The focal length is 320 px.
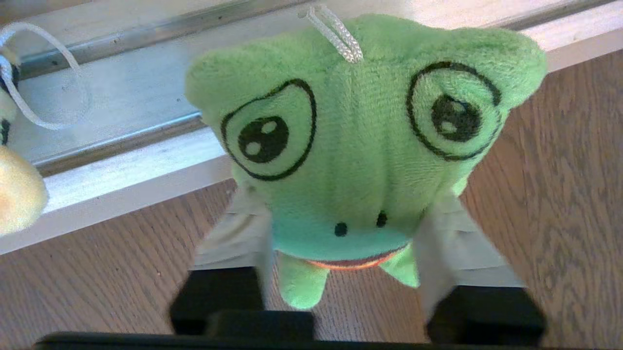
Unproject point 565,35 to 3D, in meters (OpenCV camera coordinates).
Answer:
(0.154, -0.088, 0.191)

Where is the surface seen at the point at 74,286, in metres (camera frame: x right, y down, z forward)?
(-0.156, 0.071, 0.205)

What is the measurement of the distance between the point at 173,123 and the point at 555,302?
1.250 feet

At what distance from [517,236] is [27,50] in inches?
14.22

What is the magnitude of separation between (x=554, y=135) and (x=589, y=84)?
0.177 feet

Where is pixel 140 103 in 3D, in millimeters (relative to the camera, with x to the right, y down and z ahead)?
(-76, -33, 139)

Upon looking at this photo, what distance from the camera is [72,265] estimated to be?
203mm

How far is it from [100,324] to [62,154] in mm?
138

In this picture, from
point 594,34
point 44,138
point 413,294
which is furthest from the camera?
point 413,294

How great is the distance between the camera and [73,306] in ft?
0.68

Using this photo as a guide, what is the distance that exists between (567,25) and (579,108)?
12.7 centimetres

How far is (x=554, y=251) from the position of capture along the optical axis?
0.991ft

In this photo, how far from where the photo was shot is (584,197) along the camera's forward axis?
0.30 metres

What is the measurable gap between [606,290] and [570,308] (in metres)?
0.05

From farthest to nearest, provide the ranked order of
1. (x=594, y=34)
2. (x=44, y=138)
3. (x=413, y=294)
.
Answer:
(x=413, y=294)
(x=594, y=34)
(x=44, y=138)

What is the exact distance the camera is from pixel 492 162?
0.27 meters

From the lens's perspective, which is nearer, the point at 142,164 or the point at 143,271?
the point at 142,164

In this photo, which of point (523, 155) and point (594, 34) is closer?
point (594, 34)

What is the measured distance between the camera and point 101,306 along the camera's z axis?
0.21 m

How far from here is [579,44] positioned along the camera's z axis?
0.645 feet

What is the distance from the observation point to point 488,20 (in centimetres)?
17.3

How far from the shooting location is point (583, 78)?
0.28m

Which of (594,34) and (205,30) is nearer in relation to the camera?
(205,30)
